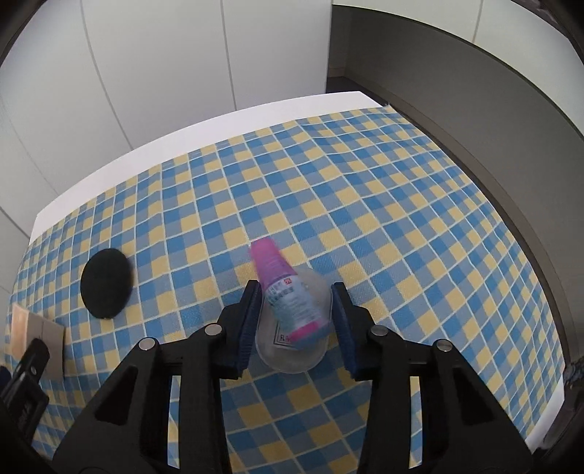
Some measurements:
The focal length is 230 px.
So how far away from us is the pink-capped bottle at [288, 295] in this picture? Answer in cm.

10.0 cm.

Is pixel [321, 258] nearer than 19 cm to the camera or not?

Yes.

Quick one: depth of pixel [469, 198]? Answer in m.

0.181 m.

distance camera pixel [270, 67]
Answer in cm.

77.7 cm.

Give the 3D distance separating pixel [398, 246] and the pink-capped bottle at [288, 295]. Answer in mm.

97 mm.

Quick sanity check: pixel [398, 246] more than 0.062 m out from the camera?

Yes.

